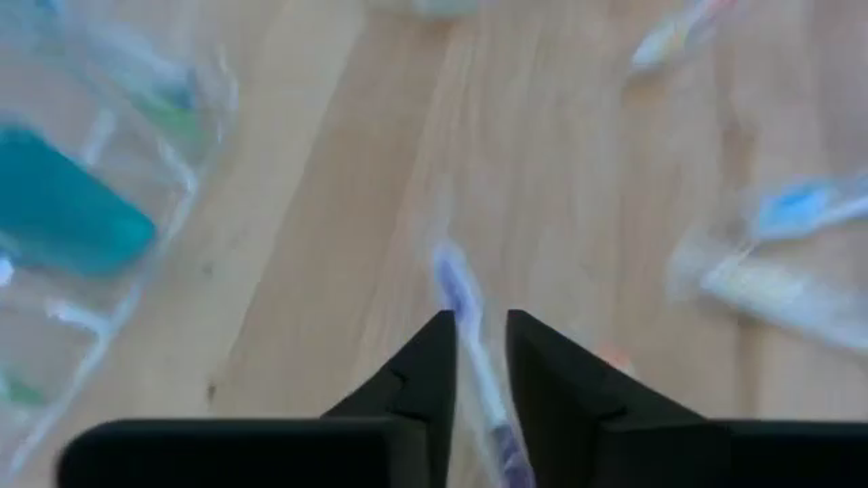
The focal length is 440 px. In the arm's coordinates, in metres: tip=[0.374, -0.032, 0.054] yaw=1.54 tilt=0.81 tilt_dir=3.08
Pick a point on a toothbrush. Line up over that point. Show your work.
Toothbrush: pixel (456, 282)
Going straight down, the gripper lands at: (460, 369)
Offset right in the image ≈ -0.002 m
Offset up in the image ≈ 0.033 m
Image right, in the arm's axes = (cos(yaw), sin(yaw)) = (cos(1.54), sin(1.54)) = (0.031, 1.000)
Image up, in the arm's axes = (-sin(yaw), cos(yaw)) = (-1.000, 0.031)
Move = offset right · image right + offset up · image up = -0.002 · (0.031, 1.000) + 0.033 · (-1.000, 0.031) = (-0.033, -0.001) m
Target = tip + move = (0.374, -0.032) + (-0.033, -0.001) = (0.341, -0.033) m
Length of the move = √((-0.033)² + (-0.001)²) = 0.033 m
Lined up already (within 0.02 m)? 0.033 ≥ 0.02, so no
